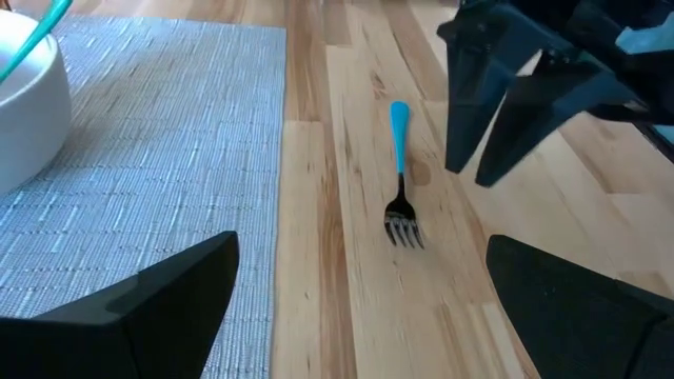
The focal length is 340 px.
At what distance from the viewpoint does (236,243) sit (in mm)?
104

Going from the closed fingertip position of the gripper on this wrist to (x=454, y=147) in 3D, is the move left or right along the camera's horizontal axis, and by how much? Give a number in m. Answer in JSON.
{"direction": "right", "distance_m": 0.051}

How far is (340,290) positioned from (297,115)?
16.7cm

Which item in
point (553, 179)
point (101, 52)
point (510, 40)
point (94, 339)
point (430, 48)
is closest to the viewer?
point (94, 339)

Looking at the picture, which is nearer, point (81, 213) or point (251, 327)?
point (251, 327)

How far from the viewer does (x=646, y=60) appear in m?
0.17

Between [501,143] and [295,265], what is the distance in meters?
0.14

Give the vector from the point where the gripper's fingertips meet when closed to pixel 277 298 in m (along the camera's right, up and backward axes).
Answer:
(-0.045, -0.040, -0.081)

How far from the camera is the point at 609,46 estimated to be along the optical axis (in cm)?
16.2

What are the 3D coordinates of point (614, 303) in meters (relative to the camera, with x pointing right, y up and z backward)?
(0.053, -0.021, -0.065)

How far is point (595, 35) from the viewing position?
6.28 inches

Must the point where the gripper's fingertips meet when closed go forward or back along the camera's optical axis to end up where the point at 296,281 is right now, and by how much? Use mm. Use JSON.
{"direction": "forward", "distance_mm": 89}

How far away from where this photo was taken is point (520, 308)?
0.09m

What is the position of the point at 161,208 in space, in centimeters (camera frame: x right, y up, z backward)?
(-11.5, -1.0, -22.0)

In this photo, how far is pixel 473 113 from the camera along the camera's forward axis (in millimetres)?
169

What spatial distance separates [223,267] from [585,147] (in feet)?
1.17

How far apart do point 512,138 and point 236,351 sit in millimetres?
183

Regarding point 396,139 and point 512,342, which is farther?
point 396,139

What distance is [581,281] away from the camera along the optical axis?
0.07 meters

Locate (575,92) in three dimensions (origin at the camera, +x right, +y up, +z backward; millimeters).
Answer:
(118, 51, -169)

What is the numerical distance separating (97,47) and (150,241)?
0.830ft

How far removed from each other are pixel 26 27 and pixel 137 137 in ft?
0.30

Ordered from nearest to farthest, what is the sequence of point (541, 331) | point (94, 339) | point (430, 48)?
point (94, 339), point (541, 331), point (430, 48)

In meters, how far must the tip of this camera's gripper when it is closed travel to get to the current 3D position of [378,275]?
0.10

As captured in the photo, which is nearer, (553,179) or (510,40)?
(510,40)

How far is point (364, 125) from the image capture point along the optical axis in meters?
0.30

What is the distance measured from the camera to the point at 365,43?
41.1cm
